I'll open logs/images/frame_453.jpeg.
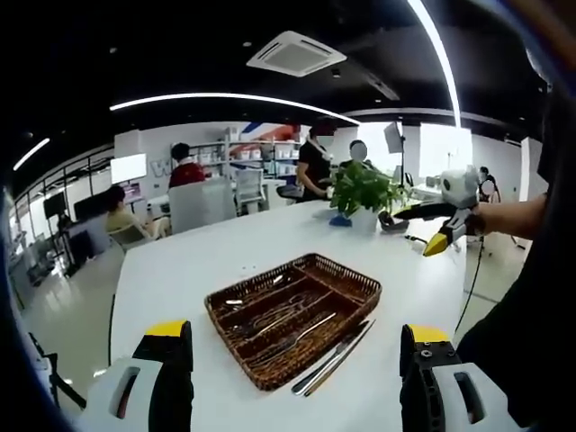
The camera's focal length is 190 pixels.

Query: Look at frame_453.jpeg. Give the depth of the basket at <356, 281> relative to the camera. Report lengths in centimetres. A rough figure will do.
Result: 47 cm.
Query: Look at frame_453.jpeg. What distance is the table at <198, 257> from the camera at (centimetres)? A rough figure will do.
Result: 66 cm.
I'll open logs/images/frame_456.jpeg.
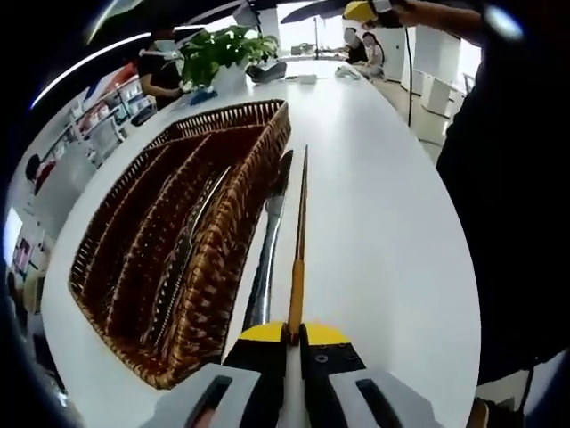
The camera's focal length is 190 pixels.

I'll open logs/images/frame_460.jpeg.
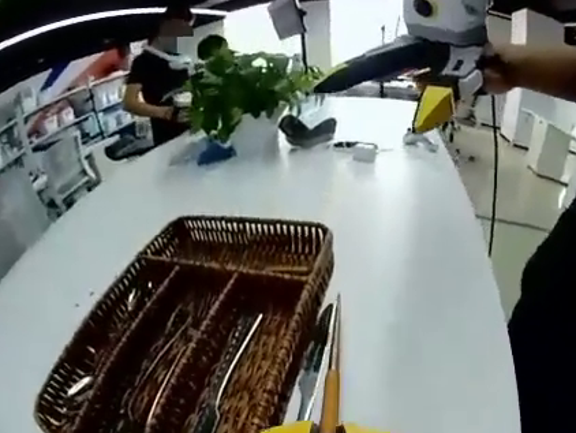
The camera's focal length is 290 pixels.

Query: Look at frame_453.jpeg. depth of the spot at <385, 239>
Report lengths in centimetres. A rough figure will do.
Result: 78 cm.
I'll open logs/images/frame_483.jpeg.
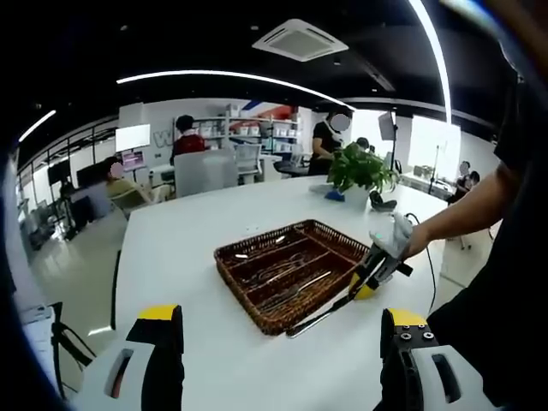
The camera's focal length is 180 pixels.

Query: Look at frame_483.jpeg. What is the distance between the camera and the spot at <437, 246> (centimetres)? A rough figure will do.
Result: 55 cm.
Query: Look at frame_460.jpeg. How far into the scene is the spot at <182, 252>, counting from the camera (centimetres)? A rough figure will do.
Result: 43 cm.
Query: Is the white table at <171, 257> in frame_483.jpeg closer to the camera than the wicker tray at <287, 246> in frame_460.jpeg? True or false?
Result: False.
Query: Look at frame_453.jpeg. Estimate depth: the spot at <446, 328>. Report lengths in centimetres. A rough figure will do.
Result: 30 cm.
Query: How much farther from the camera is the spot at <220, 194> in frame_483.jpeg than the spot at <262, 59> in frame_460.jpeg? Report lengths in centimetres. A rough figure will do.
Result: 35 cm.
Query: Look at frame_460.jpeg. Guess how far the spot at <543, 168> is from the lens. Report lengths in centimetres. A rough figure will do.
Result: 212 cm.
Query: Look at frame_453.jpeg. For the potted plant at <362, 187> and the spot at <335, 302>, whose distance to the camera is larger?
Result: The potted plant at <362, 187>.
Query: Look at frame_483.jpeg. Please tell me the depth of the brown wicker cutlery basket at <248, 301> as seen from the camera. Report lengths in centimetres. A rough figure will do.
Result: 29 cm.
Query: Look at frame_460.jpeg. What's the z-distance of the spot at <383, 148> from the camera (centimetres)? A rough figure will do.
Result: 75 cm.
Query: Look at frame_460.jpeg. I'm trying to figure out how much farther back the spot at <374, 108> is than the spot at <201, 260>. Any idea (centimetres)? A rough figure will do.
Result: 93 cm.
